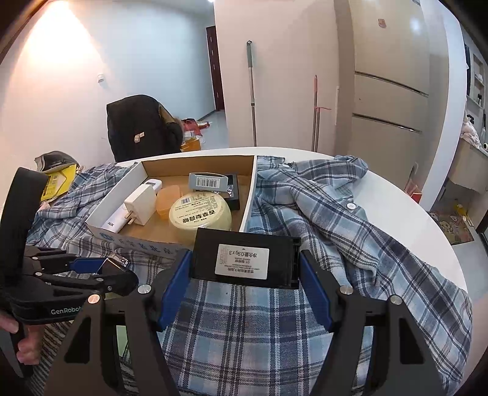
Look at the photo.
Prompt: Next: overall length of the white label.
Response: approx. 3.1 cm

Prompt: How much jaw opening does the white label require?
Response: approx. 1.9 cm

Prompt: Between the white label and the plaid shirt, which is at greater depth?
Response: the plaid shirt

